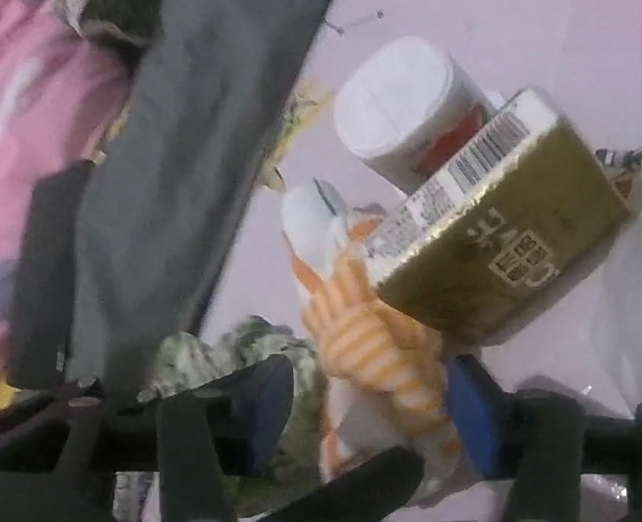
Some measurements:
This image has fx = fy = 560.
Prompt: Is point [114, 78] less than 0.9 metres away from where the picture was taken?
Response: Yes.

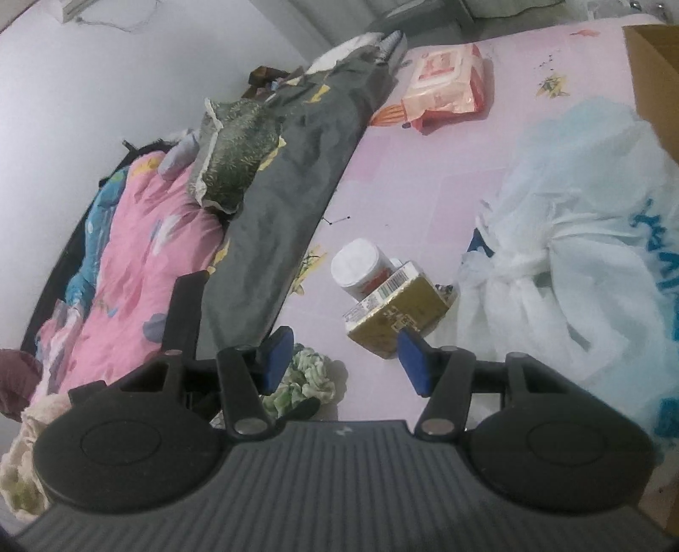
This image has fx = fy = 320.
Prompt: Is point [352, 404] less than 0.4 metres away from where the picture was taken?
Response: Yes.

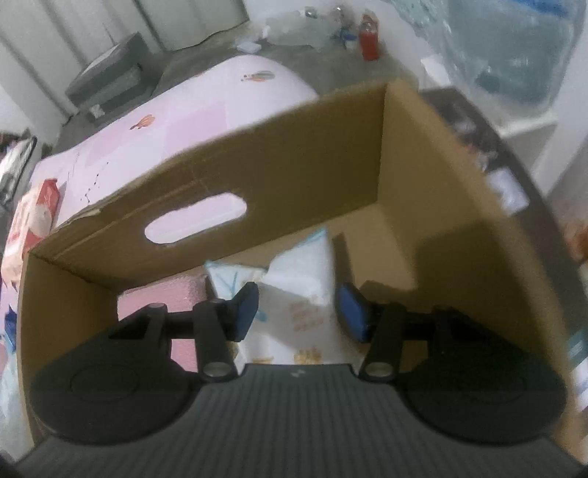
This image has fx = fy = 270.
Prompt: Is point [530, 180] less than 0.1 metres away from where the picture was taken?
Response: No.

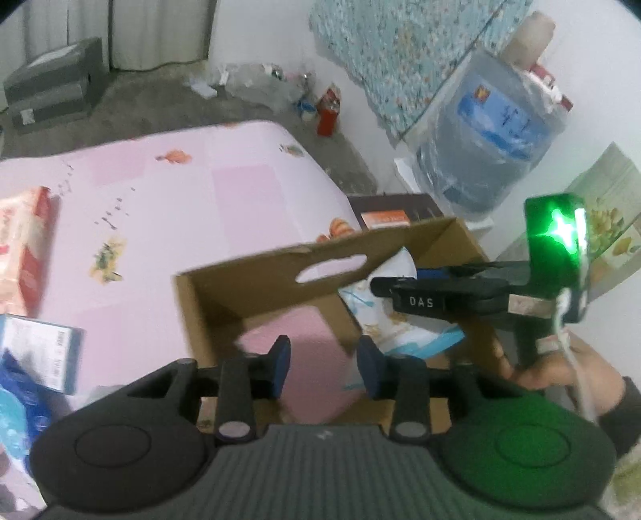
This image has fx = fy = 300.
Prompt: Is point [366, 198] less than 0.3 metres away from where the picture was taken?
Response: No.

